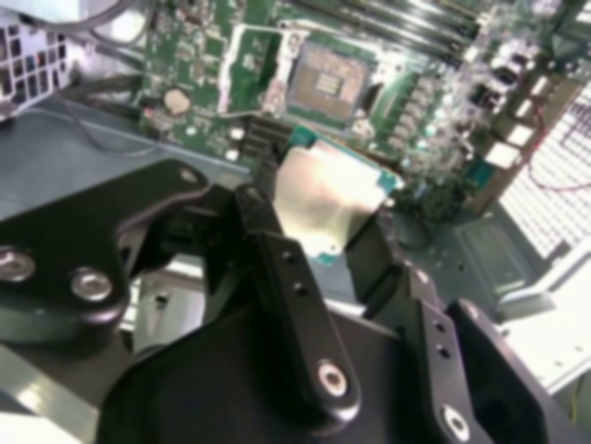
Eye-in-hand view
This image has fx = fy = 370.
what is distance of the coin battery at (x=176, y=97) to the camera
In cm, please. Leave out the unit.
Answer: 29.6
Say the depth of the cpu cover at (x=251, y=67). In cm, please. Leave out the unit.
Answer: 28.6
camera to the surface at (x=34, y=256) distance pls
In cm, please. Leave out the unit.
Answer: 6.1
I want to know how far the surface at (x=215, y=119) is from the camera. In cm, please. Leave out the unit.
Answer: 31.2
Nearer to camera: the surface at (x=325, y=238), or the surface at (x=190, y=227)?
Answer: surface at (x=190, y=227)
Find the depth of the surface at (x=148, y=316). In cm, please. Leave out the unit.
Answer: 42.3
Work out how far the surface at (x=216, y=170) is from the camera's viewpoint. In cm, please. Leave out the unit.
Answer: 31.8
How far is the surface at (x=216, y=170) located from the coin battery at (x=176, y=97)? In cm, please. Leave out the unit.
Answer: 6.7
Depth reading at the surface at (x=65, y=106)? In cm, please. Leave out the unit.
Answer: 29.3
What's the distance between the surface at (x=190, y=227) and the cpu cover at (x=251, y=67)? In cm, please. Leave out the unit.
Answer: 21.7
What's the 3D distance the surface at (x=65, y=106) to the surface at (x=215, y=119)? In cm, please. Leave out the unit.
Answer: 11.9
